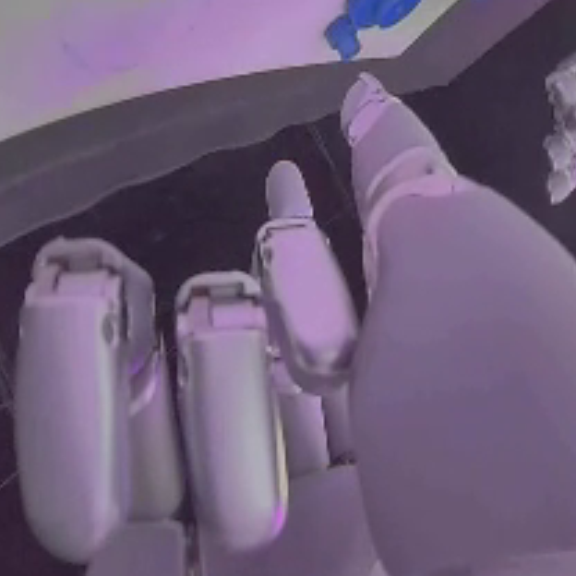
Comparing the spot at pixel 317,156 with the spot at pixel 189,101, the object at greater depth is the spot at pixel 317,156.
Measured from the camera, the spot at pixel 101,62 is 140 mm away.
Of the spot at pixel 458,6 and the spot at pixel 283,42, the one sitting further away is the spot at pixel 458,6.
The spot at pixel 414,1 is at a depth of 202 mm.
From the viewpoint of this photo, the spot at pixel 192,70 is 187 mm away.
